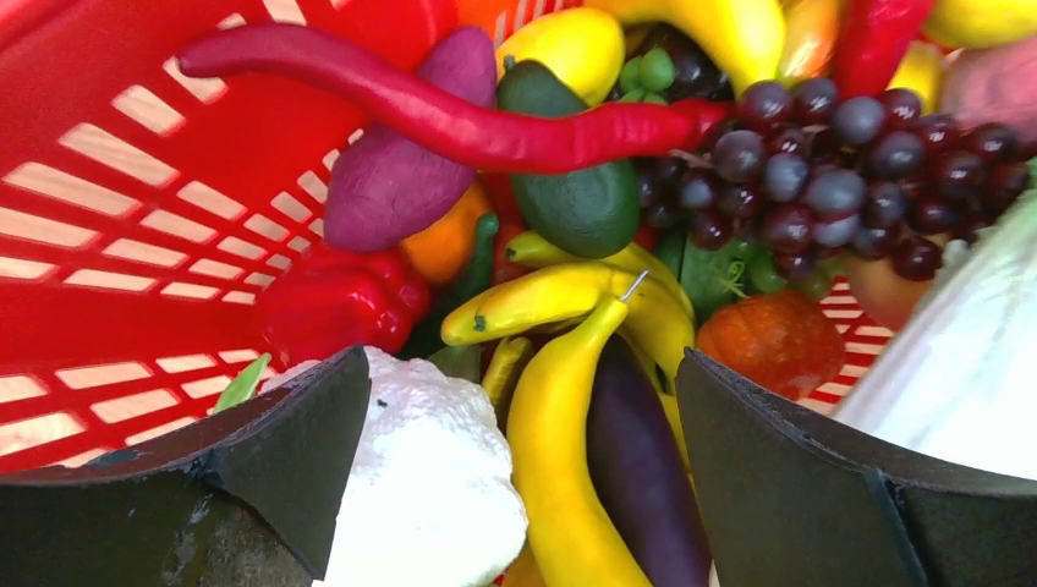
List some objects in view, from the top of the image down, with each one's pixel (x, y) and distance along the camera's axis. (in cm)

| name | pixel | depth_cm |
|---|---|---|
| red chili pepper | [874, 37] | 21.5 |
| yellow lemon | [585, 48] | 26.8 |
| yellow lemon | [921, 71] | 25.2 |
| red chili pepper | [442, 122] | 16.9 |
| dark purple grape bunch | [806, 175] | 21.1 |
| purple sweet potato | [385, 188] | 22.6 |
| red plastic basket | [146, 208] | 17.3 |
| green avocado | [592, 213] | 23.8 |
| yellow banana | [528, 248] | 27.4 |
| red bell pepper | [330, 301] | 25.0 |
| yellow banana | [657, 323] | 29.5 |
| orange pumpkin | [782, 341] | 27.4 |
| yellow banana | [510, 356] | 25.9 |
| purple eggplant | [637, 472] | 23.1 |
| white cauliflower | [429, 499] | 17.8 |
| yellow banana | [572, 539] | 20.1 |

